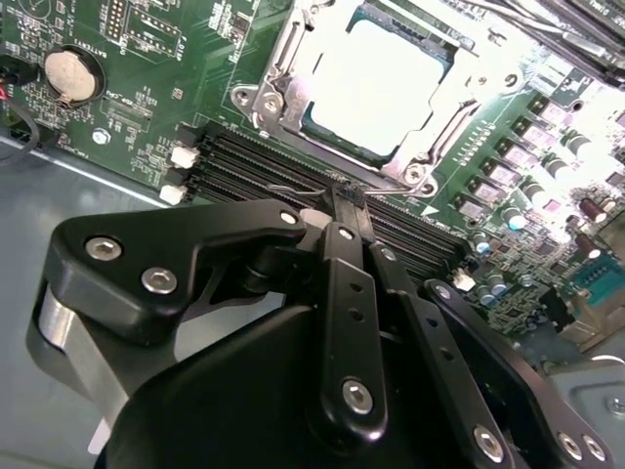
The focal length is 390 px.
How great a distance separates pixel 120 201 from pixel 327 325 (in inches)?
5.65

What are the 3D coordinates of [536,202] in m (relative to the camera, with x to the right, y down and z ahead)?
(0.103, -0.014, 0.175)

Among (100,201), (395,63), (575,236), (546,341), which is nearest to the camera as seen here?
(395,63)

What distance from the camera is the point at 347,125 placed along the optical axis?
15.9 centimetres

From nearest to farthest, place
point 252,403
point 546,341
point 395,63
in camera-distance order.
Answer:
point 252,403 → point 395,63 → point 546,341

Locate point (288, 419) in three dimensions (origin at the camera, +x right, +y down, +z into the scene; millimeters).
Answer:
(-4, 30, 62)

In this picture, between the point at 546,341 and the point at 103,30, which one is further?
the point at 546,341

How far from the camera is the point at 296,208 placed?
0.630 feet

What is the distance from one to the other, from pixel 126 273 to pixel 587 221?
20.9 centimetres

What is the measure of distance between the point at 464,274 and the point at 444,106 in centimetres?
8.5

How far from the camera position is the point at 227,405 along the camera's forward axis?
60mm

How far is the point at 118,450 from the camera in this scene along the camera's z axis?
0.050 meters

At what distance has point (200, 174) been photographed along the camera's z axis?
173 mm

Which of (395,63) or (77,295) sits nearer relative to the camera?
(77,295)

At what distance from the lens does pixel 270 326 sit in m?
0.079

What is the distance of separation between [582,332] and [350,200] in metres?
0.149

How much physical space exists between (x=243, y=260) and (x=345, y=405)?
0.181 ft

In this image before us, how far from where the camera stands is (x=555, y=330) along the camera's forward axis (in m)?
0.216

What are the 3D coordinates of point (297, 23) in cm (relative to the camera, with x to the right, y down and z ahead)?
(-0.5, -7.6, 14.1)

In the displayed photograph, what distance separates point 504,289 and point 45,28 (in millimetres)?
244

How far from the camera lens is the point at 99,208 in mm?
172

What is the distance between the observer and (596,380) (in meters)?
0.175

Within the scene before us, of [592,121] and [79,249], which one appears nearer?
[79,249]
